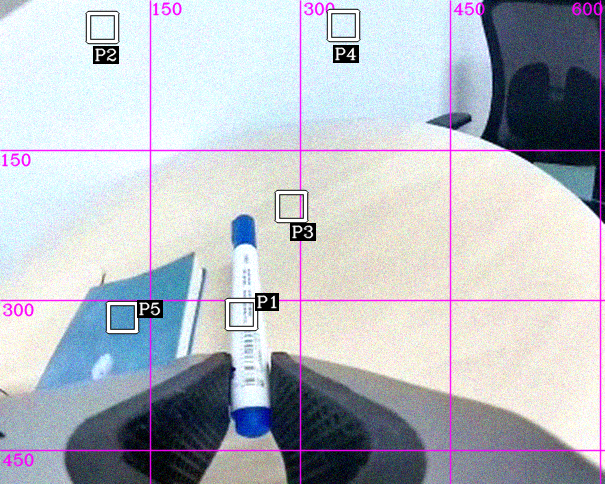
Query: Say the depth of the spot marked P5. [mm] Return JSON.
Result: {"value_mm": 201}
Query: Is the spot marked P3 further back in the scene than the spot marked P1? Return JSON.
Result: {"value": true}
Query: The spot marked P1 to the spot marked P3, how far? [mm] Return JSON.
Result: {"value_mm": 201}
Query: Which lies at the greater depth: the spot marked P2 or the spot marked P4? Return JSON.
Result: {"value": "spot marked P4"}
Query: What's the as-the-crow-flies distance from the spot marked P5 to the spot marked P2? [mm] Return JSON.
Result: {"value_mm": 754}
